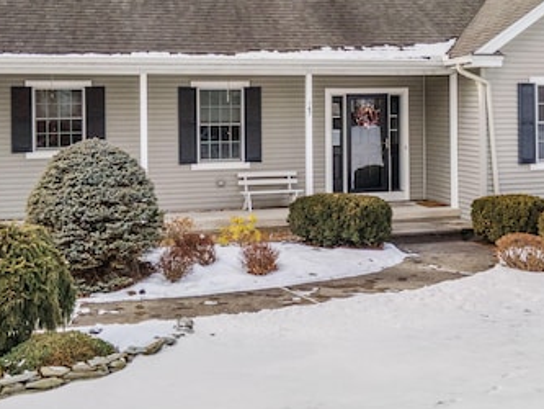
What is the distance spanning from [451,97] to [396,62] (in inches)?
53.4

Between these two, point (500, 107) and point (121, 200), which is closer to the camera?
point (121, 200)

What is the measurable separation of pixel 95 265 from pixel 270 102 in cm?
582

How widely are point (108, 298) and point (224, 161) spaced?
5.58 m

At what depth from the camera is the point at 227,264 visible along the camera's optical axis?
10497mm

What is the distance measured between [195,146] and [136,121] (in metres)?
1.10

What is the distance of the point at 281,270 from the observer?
10.4 metres

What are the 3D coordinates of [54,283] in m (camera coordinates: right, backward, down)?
(-1.79, -6.75, 0.65)

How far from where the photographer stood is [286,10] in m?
14.8

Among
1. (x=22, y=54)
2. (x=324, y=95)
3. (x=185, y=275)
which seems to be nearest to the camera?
(x=185, y=275)

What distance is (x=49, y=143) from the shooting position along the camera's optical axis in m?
13.6

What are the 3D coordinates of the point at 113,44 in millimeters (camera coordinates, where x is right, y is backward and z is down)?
(-2597, -13046, -2613)

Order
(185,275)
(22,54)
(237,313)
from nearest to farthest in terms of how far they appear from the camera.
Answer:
(237,313), (185,275), (22,54)

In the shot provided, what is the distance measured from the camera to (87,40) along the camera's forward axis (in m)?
13.1

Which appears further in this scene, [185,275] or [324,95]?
[324,95]

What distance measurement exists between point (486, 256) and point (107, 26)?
7258 mm

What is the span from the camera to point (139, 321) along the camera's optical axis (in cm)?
804

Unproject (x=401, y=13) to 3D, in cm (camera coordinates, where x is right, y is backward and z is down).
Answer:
(251, -1520, -369)

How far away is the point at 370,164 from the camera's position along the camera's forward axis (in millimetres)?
15077

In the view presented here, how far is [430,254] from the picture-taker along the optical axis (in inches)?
463

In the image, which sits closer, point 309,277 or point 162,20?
point 309,277

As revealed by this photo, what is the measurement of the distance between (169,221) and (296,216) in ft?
6.50

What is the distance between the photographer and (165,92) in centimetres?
1392
